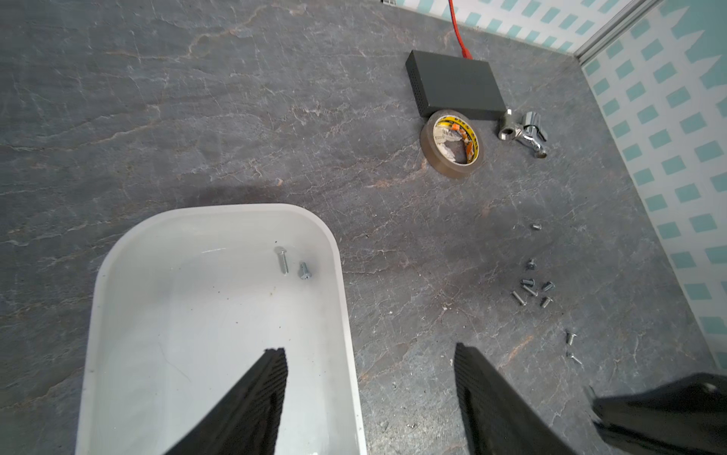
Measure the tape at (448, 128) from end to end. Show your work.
Actual span: about 9.9 cm
Endpoints: (434, 113), (466, 176)
Apparent span = sqrt((466 - 434)^2 + (176 - 113)^2) = 71 px
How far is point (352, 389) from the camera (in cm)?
19.0
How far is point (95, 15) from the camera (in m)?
0.280
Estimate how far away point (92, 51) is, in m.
0.268
